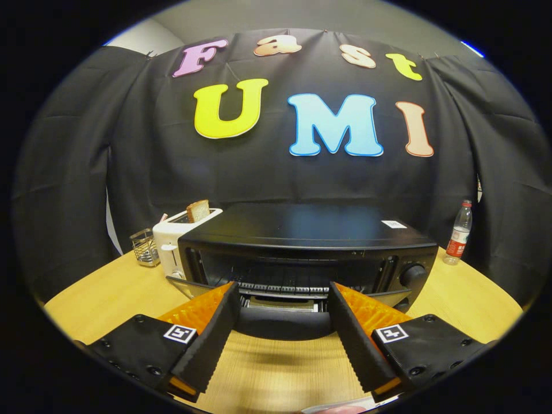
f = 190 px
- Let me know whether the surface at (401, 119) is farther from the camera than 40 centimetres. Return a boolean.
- true
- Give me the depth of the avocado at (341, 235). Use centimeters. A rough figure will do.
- I don't see an avocado.
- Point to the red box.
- No red box in view, so I can't say.
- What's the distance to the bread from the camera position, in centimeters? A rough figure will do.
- 45 centimetres
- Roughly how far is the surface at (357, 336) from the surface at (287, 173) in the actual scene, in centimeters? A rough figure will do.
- 63 centimetres
